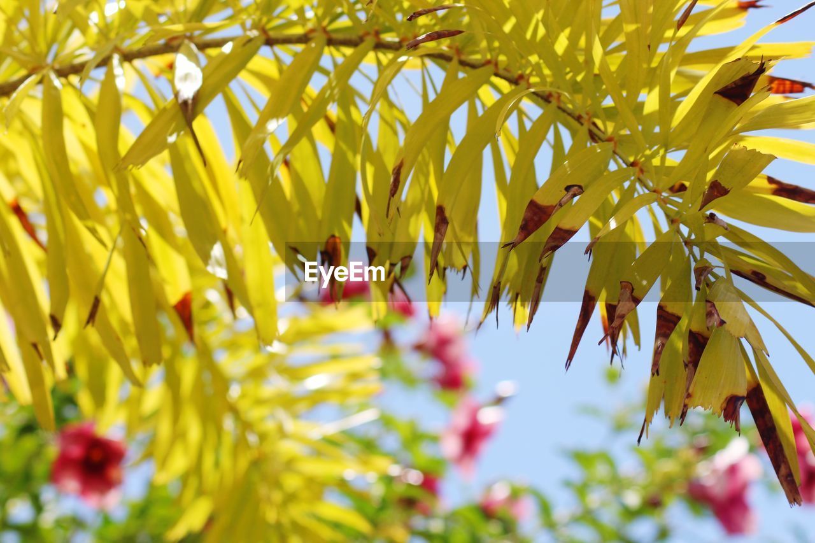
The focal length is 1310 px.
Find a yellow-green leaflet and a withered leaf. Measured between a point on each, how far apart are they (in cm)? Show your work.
Yellow-green leaflet: pixel (432, 121), depth ≈ 190.8 cm
Withered leaf: pixel (773, 444), depth ≈ 164.2 cm
Offset across the image ≈ 60.7 cm
Depth offset = 190.8 − 164.2 = 26.6 cm
Straight-line distance = √(offset across the image² + depth offset²) = √(60.7² + 26.6²) = 66.3 cm
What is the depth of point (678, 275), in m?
1.750
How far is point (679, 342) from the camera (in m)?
1.752
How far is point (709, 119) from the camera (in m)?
1.787
